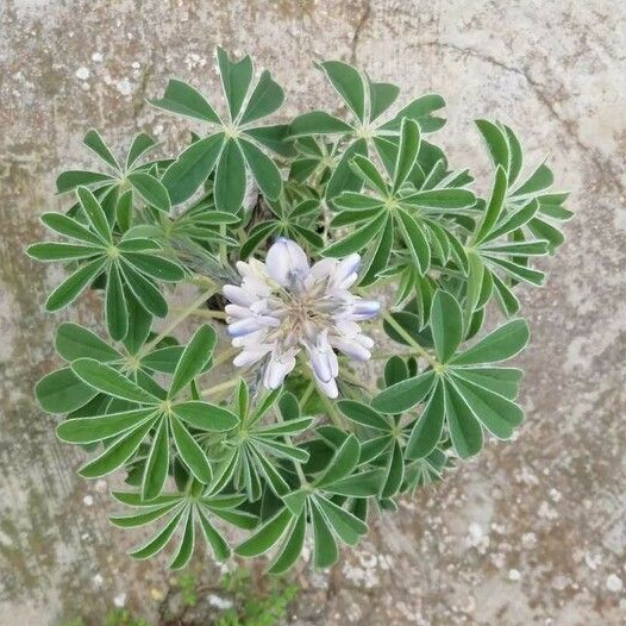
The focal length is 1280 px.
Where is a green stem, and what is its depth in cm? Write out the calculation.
Location: (179, 319)
Endpoints: (141, 354), (216, 286)
Size in the image = √((216 − 141)² + (354 − 286)²) = 101 px
True size ≈ 4.9 cm
Distance from the camera = focal length × true size / size in the image = 1280 × 4.9 / 101 = 62.1 cm
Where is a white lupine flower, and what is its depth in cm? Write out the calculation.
Location: (298, 314)
Endpoints: (223, 289), (373, 340)
Size in the image = √((373 − 223)² + (340 − 289)²) = 158 px
True size ≈ 6.3 cm
Distance from the camera = focal length × true size / size in the image = 1280 × 6.3 / 158 = 51.0 cm
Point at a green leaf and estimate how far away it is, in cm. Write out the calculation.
Location: (101, 426)
Endpoints: (57, 436), (155, 412)
Size in the image = √((155 − 57)² + (436 − 412)²) = 101 px
True size ≈ 4.3 cm
Distance from the camera = focal length × true size / size in the image = 1280 × 4.3 / 101 = 54.5 cm
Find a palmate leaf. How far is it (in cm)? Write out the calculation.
Location: (142, 407)
Endpoints: (58, 345), (211, 467)
Size in the image = √((211 − 58)² + (467 − 345)²) = 196 px
True size ≈ 8.3 cm
Distance from the camera = focal length × true size / size in the image = 1280 × 8.3 / 196 = 54.2 cm
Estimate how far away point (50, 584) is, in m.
0.807
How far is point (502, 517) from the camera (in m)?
0.818
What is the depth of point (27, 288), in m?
0.811
